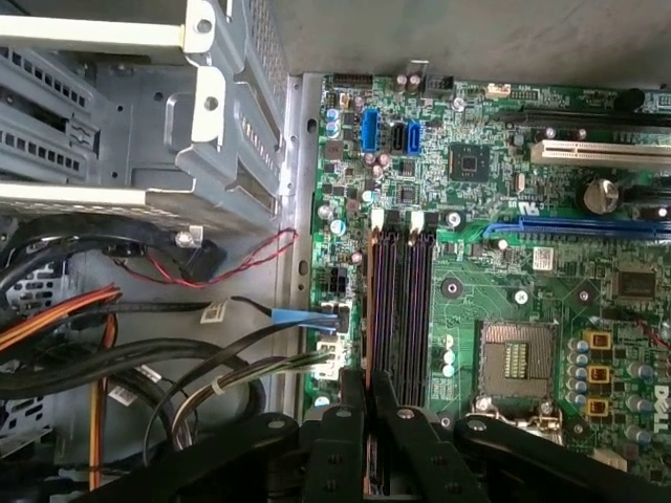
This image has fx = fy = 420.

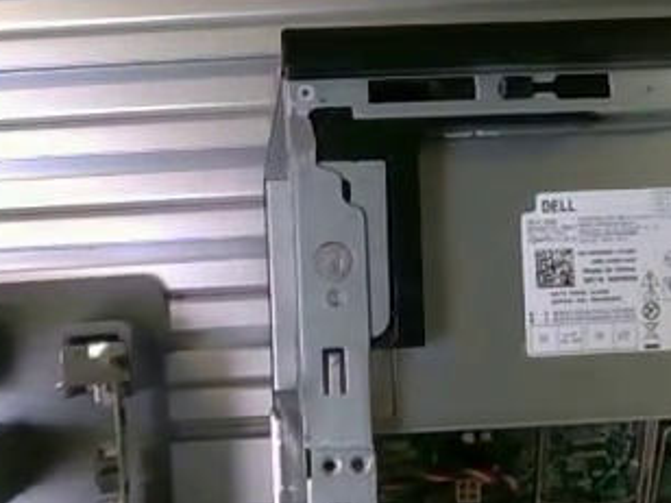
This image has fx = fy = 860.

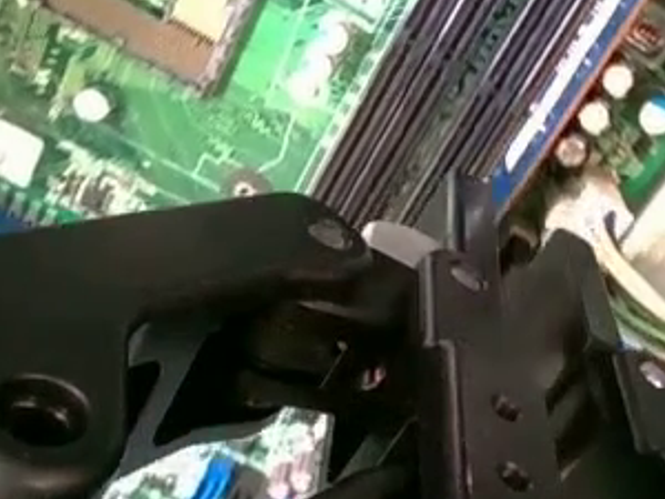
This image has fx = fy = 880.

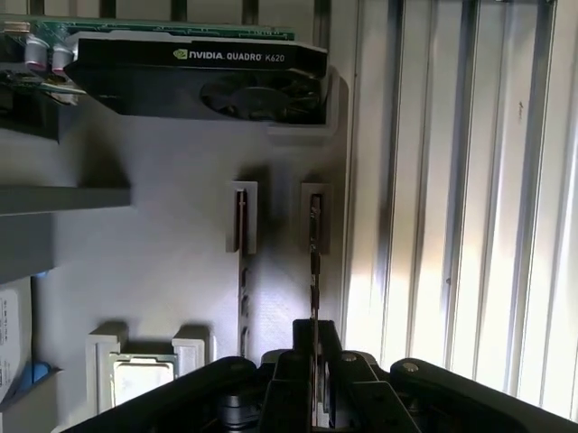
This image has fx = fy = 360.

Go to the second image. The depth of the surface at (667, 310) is 233 millimeters.
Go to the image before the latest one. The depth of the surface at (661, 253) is 213 millimeters.
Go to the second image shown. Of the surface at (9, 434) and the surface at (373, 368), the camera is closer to the surface at (373, 368).
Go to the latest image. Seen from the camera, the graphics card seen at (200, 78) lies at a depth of 123 millimeters.
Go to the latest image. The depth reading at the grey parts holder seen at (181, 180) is 191 millimeters.
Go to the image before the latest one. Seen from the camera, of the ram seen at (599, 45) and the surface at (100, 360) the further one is the ram seen at (599, 45).
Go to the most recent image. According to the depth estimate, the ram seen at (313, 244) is 189 millimeters from the camera.
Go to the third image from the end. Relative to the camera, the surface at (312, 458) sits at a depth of 205 millimeters.
